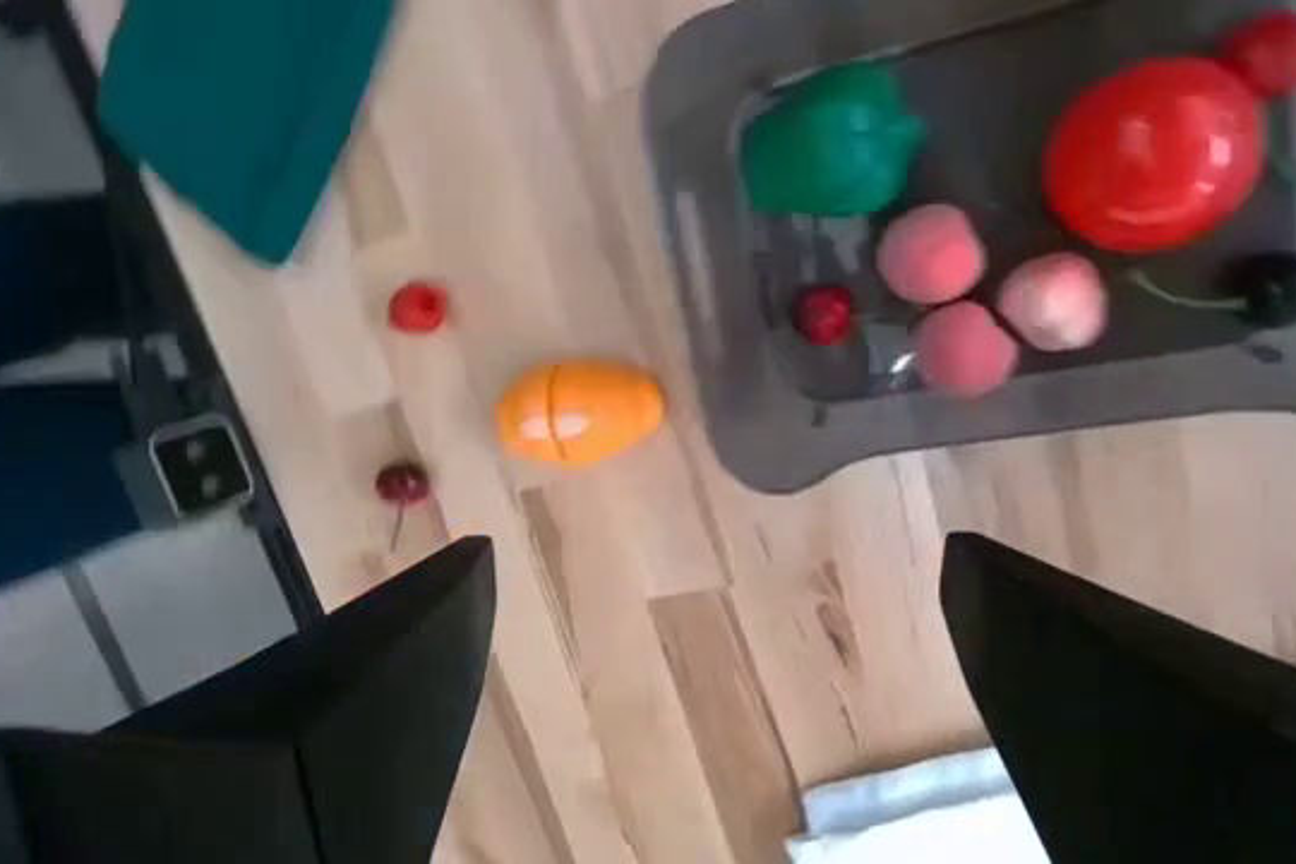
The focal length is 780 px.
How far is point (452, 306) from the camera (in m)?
0.34
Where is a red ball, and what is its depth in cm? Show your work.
Location: (1148, 150)
Opposite edges: (1154, 58), (1154, 253)
Span in pixels = 253 - 58 = 195 px
Physical span: about 5.5 cm
Distance from the camera = focal length * physical span / span in pixels = 780 * 5.5 / 195 = 22.0 cm
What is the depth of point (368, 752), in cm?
7.0
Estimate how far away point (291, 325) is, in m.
0.37
